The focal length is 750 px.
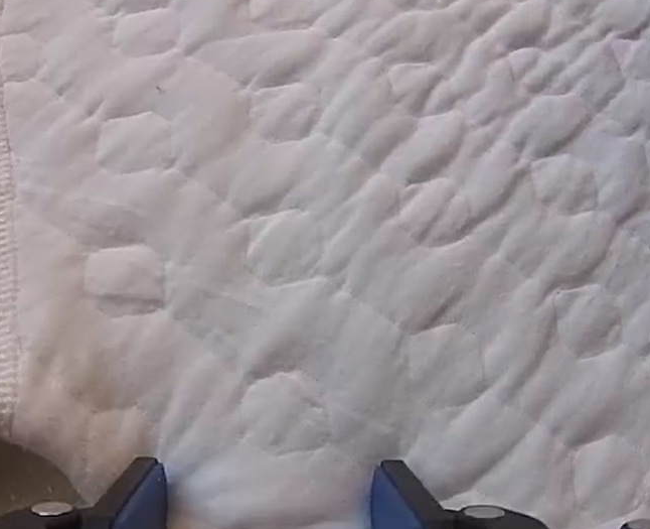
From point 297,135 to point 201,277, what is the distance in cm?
4.5

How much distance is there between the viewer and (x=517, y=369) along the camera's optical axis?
165mm

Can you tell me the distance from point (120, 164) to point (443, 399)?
93 millimetres

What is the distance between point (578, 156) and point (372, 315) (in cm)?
7.4

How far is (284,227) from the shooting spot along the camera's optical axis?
0.173m

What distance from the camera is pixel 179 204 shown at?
0.568ft

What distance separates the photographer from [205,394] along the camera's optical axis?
0.511 ft

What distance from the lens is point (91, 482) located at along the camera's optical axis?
14.5cm

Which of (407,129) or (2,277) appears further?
(407,129)

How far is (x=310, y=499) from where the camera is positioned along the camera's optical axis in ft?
0.488

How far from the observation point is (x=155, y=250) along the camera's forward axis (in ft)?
0.549

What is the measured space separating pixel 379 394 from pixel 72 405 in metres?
0.065

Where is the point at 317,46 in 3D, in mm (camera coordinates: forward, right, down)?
(196, -2, -59)

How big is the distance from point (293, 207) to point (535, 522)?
0.101 m

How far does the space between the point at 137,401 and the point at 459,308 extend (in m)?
0.075

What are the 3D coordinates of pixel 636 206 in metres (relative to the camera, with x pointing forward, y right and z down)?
(0.186, 0.083, -0.016)

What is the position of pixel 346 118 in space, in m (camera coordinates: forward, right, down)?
(0.187, 0.006, -0.037)

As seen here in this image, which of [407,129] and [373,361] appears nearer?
[373,361]

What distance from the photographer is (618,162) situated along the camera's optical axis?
191mm

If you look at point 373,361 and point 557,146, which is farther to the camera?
point 557,146

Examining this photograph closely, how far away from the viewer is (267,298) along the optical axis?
16.6cm
